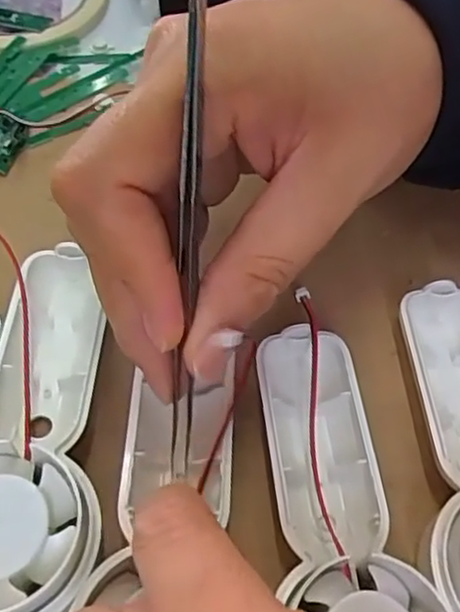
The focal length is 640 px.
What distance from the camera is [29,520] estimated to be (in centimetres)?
16.1

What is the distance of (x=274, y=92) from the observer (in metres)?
0.14

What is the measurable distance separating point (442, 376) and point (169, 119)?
135mm

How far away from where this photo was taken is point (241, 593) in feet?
0.37

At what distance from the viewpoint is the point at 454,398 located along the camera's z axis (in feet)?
0.69

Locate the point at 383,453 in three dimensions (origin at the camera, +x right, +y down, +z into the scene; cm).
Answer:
(4.8, 4.6, 20.2)

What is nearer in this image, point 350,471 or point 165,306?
point 165,306

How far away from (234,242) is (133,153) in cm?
3.6

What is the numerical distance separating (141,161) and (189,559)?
0.258ft

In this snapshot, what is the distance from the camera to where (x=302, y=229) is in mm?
154

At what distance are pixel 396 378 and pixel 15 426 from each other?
12.3 centimetres

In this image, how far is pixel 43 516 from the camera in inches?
6.38

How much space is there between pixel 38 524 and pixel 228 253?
0.269 feet

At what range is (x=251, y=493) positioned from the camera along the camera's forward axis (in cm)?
18.9

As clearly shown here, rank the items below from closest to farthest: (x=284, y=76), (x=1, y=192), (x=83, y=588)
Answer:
(x=284, y=76) < (x=83, y=588) < (x=1, y=192)

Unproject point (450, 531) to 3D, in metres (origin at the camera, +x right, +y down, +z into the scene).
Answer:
(0.060, 0.061, 0.175)

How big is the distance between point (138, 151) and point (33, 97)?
16.2cm

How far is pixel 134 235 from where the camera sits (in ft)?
0.44

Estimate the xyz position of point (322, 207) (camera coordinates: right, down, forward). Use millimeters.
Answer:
(23, -24, 154)

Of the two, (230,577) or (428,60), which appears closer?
(230,577)

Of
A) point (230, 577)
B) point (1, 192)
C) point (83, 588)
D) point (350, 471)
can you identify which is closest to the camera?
point (230, 577)

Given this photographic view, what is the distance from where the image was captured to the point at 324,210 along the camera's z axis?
0.505 ft

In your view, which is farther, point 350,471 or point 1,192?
point 1,192
